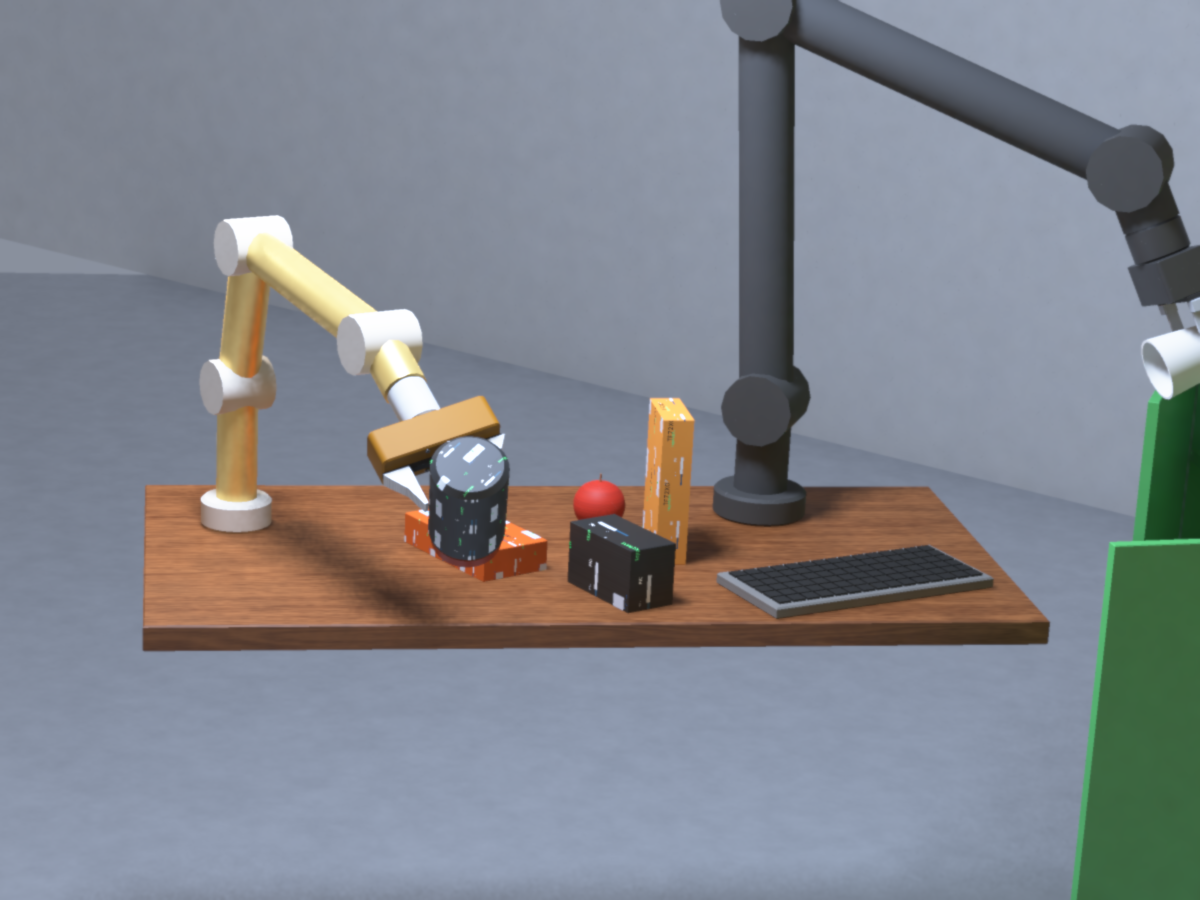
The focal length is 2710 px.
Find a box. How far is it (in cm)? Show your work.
Pixel: (669, 472)
Edge pixels: (664, 537), (672, 399)
Apparent size = √((672 - 664)² + (537 - 399)²) = 138 px
Physical size ≈ 16.5 cm
Distance from the camera = focal length × physical size / apparent size = 2710 × 16.5 / 138 = 324.0 cm
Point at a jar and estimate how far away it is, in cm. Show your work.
Pixel: (468, 501)
Edge pixels: (429, 499), (506, 503)
Apparent size = √((506 - 429)² + (503 - 499)²) = 77 px
Physical size ≈ 7.8 cm
Distance from the camera = focal length × physical size / apparent size = 2710 × 7.8 / 77 = 274.5 cm
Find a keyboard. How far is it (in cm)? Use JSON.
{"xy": [853, 581], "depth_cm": 313.1}
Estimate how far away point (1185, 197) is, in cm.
567.2
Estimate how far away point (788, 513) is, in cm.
337.0
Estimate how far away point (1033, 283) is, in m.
5.929
